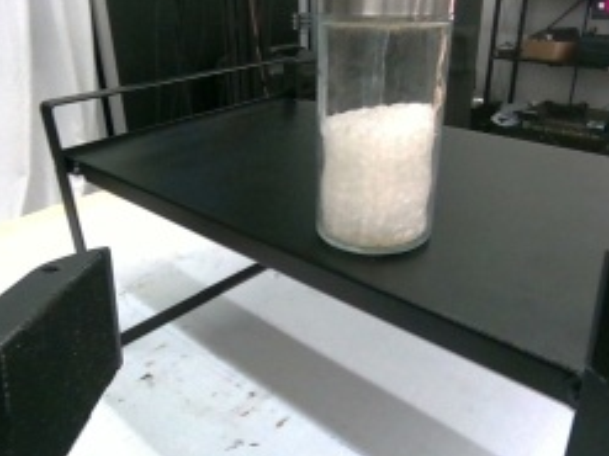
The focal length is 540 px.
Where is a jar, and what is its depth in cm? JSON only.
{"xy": [385, 6], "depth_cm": 16.7}
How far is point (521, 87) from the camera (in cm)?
320.7
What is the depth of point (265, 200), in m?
0.261
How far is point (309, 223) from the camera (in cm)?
23.8
